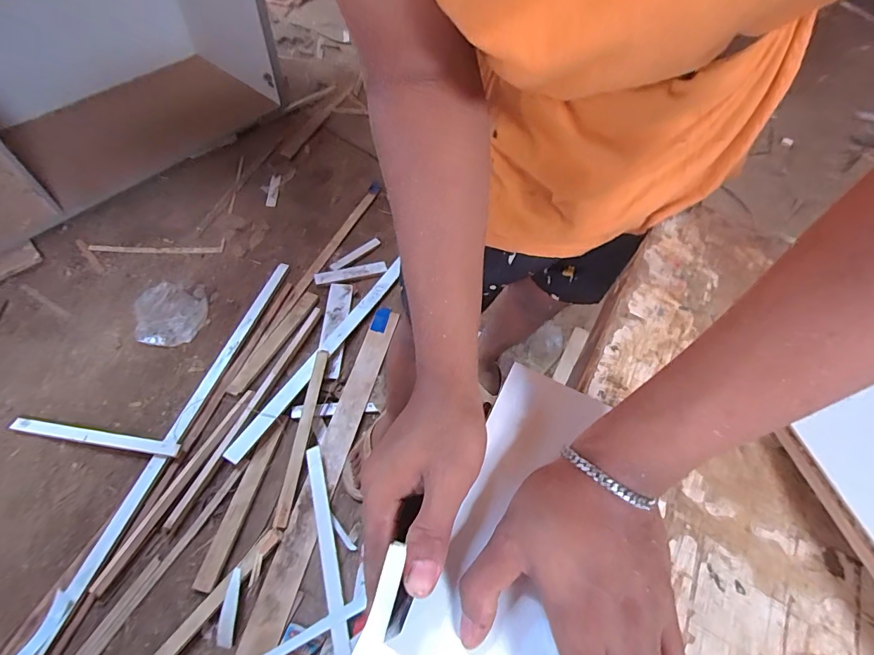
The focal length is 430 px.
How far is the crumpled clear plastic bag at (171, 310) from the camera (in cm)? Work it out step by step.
Endpoints: (133, 311), (208, 311)
Real size: about 22.1 cm
Size in the image = 208 - 133 = 75 px
Distance from the camera = focal length * real size / size in the image = 430 * 22.1 / 75 = 126.7 cm
